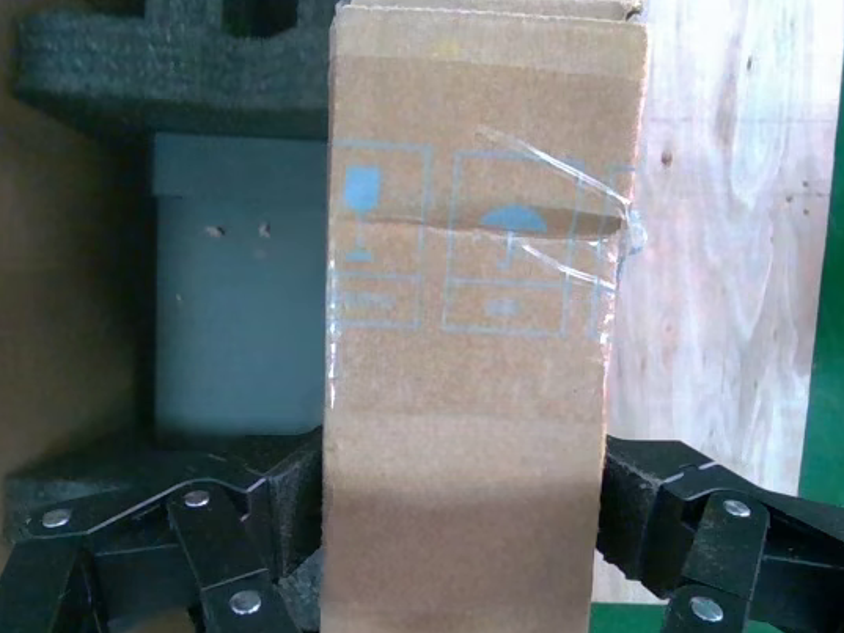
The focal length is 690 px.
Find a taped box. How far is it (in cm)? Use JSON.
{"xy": [484, 85], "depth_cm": 11.5}
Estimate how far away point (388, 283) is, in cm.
12.1
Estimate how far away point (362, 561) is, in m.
0.129
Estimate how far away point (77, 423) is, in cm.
44.9
